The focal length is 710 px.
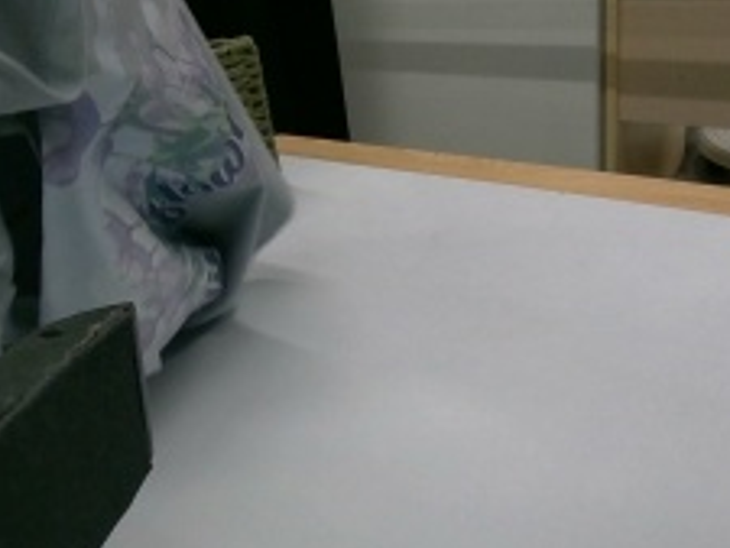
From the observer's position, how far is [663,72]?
1.448 m

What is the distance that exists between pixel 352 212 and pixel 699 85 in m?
1.185

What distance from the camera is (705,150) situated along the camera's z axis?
6.211ft

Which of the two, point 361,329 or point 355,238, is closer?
point 361,329

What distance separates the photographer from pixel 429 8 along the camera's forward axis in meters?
1.669

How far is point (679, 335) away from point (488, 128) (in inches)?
57.21

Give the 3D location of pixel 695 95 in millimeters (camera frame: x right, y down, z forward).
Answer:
(694, -374, 1427)

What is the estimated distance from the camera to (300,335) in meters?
0.384

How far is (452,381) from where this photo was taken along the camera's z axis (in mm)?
327

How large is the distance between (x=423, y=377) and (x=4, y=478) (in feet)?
0.905

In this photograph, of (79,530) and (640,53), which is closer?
(79,530)

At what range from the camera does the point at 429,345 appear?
357 mm

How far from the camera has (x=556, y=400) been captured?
0.303m

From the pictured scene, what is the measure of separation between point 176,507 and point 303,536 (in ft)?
0.188

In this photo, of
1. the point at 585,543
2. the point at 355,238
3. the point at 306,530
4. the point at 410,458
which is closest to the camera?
the point at 585,543

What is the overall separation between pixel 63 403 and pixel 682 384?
0.283m

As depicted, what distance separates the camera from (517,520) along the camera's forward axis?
249 mm

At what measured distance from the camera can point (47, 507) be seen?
0.072 metres

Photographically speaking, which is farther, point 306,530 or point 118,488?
point 306,530

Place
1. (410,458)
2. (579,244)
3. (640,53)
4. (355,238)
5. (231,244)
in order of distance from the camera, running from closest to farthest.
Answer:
(410,458), (231,244), (579,244), (355,238), (640,53)

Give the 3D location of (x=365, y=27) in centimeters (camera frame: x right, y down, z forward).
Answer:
(0.3, -62.3, 179.3)

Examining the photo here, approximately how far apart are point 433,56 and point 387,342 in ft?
4.837

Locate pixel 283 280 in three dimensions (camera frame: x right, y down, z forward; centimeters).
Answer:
(-4.9, 0.4, 44.4)
